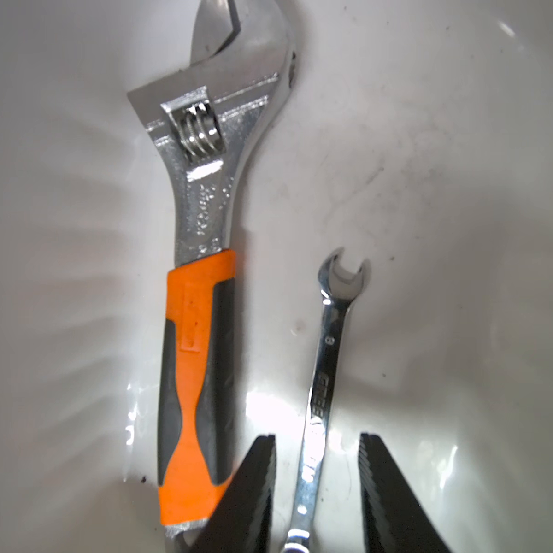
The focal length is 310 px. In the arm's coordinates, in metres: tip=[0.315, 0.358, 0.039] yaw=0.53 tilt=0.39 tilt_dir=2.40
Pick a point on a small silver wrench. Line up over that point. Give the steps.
Small silver wrench: pixel (326, 364)
Going straight down, the gripper lands at: (321, 412)
Error right in the picture ≈ 0.003 m
Error up in the picture ≈ 0.018 m
Picture right, in the arm's axes = (cos(yaw), sin(yaw)) = (cos(0.53), sin(0.53)) = (0.863, 0.506)
Picture up, in the arm's axes = (-sin(yaw), cos(yaw)) = (-0.506, 0.863)
Move = error right * picture right + error up * picture up = 0.003 * (0.863, 0.506) + 0.018 * (-0.506, 0.863) = (-0.007, 0.017) m
Goal = tip + move = (0.315, 0.358) + (-0.007, 0.017) = (0.308, 0.375) m
Distance to move = sqrt((-0.007)^2 + 0.017^2) = 0.018 m
Lined up to begin with (within 0.02 m)? 0.018 < 0.02, so yes
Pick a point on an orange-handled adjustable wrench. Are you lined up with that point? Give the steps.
Orange-handled adjustable wrench: pixel (201, 230)
Going straight down, the gripper lands at: (321, 412)
Error right in the picture ≈ -0.040 m
Error up in the picture ≈ 0.064 m
Picture right, in the arm's axes = (cos(yaw), sin(yaw)) = (cos(0.53), sin(0.53)) = (0.863, 0.506)
Picture up, in the arm's axes = (-sin(yaw), cos(yaw)) = (-0.506, 0.863)
Move = error right * picture right + error up * picture up = -0.040 * (0.863, 0.506) + 0.064 * (-0.506, 0.863) = (-0.067, 0.035) m
Goal = tip + move = (0.315, 0.358) + (-0.067, 0.035) = (0.248, 0.393) m
Distance to move = sqrt((-0.067)^2 + 0.035^2) = 0.076 m
Lined up (within 0.02 m)? 0.076 >= 0.02, so no
